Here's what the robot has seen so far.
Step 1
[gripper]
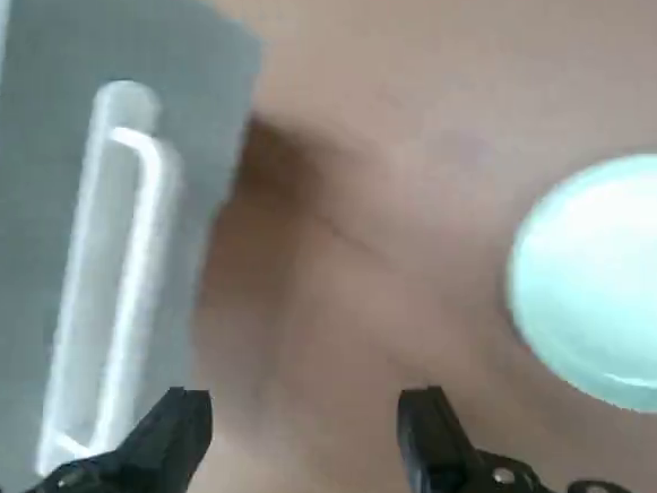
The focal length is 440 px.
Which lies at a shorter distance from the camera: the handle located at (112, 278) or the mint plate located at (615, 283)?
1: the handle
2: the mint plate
1: the handle
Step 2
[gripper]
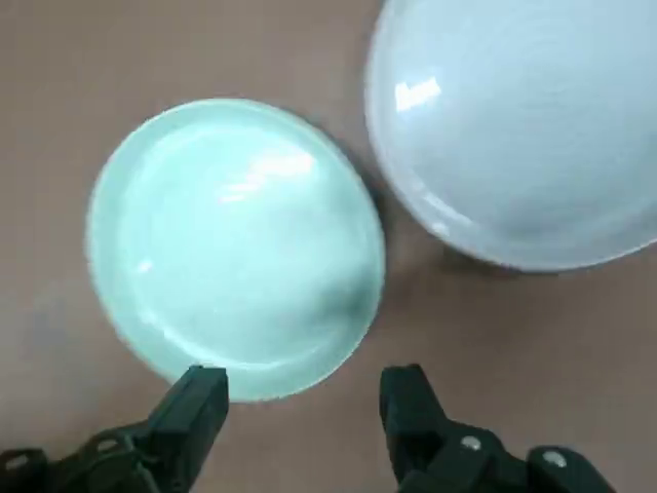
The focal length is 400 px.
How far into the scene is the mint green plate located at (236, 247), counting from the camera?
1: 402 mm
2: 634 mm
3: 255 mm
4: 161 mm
3: 255 mm
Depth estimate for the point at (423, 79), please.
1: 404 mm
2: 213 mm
2: 213 mm
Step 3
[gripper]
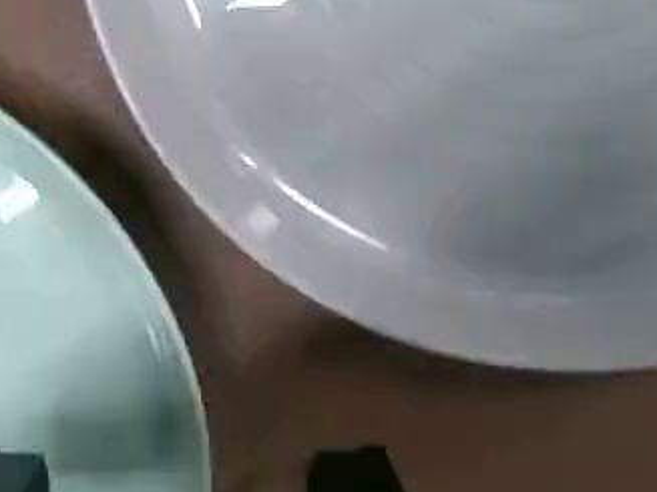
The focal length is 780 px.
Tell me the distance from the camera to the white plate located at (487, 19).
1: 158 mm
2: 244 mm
1: 158 mm
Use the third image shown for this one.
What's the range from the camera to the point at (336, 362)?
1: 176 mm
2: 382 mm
1: 176 mm
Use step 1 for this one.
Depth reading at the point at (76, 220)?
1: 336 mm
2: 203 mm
2: 203 mm
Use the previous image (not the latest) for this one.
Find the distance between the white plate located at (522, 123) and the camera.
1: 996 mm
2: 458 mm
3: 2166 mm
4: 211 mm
4: 211 mm
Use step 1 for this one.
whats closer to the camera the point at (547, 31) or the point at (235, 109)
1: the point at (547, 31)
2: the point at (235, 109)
2: the point at (235, 109)
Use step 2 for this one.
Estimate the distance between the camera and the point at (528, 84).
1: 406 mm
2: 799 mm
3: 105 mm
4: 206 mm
4: 206 mm
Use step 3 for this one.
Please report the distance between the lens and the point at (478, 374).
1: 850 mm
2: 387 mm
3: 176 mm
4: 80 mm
3: 176 mm
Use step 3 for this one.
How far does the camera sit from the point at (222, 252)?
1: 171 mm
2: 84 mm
1: 171 mm
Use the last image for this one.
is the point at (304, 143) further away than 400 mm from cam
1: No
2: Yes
1: No
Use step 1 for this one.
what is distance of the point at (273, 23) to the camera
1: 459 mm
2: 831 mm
1: 459 mm
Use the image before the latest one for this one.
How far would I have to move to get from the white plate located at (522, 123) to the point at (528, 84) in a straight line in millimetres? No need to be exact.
20 mm
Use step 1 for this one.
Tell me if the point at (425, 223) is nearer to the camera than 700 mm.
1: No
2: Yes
2: Yes
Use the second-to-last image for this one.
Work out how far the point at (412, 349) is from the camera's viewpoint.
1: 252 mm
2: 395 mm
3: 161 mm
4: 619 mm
1: 252 mm
